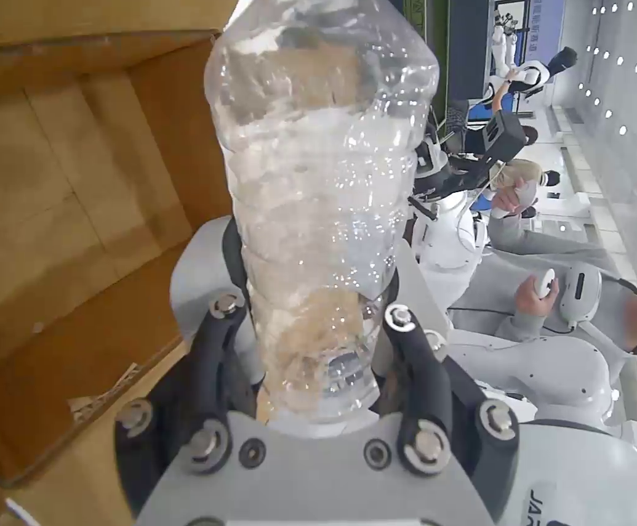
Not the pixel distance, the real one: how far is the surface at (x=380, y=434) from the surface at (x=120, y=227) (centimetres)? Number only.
39.0
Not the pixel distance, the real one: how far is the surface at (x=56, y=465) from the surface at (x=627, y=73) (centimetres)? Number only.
751.3
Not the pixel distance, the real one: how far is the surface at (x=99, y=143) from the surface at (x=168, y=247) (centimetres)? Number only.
15.2
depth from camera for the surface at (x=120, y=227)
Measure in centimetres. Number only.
34.8
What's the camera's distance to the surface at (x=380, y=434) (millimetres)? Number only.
64
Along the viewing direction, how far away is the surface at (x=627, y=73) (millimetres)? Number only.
4272
